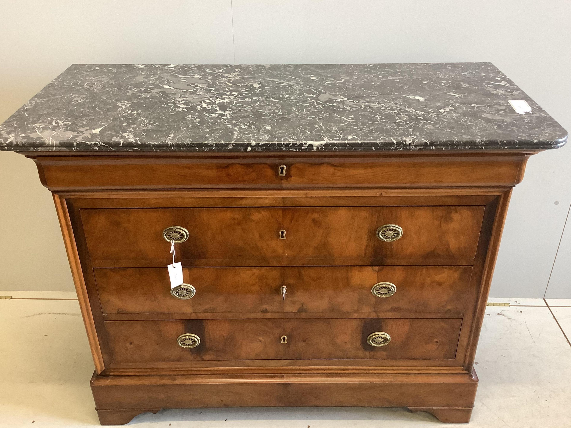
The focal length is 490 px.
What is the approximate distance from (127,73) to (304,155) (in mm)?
735

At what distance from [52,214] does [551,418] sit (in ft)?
6.60

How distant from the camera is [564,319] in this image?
6.79ft

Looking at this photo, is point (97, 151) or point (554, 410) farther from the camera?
point (554, 410)

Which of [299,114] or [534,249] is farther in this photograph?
[534,249]

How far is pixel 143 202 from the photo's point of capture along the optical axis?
4.24ft

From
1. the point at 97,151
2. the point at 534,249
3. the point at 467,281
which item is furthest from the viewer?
the point at 534,249

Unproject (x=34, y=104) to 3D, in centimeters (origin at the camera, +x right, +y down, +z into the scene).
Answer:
(-68, -30, 134)

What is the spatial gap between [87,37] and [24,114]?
0.56m

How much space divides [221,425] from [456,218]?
1.03 m

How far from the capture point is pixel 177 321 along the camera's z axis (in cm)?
150

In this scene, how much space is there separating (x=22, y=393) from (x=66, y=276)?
0.55 m

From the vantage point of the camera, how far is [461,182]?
49.5 inches

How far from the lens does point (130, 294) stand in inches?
56.8

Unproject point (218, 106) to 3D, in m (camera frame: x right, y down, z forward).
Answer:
(-0.18, -0.29, 1.34)

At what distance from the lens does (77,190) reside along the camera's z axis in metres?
1.26

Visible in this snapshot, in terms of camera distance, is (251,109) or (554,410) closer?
(251,109)

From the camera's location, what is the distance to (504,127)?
3.97ft

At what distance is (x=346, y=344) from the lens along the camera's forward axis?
154 centimetres

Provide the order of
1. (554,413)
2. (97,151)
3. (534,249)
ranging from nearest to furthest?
(97,151) → (554,413) → (534,249)

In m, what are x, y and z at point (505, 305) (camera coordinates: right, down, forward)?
(0.96, 0.40, 2.14)

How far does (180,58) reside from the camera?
5.72 ft

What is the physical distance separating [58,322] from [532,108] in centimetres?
191
